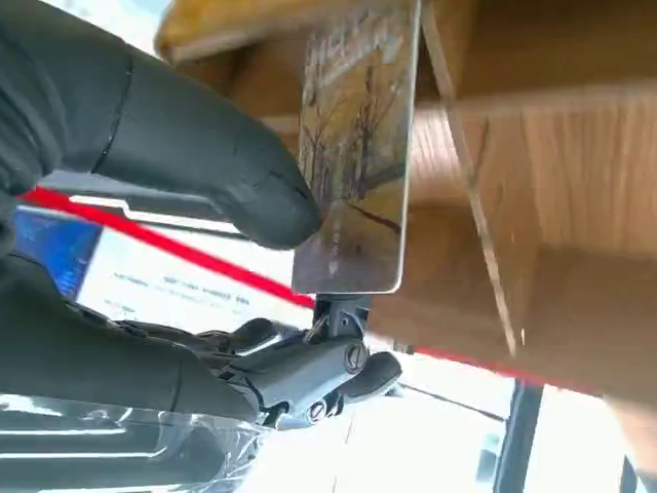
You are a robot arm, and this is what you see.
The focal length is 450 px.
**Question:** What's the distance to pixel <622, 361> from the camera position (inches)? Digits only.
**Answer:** 8.7

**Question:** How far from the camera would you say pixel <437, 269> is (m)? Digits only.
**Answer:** 0.272

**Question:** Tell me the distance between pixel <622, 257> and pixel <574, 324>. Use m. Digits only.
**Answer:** 0.043

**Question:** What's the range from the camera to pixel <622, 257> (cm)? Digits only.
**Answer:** 23.3

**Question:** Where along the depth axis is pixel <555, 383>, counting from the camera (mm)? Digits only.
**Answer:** 233

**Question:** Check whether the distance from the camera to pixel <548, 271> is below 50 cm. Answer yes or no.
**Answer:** yes

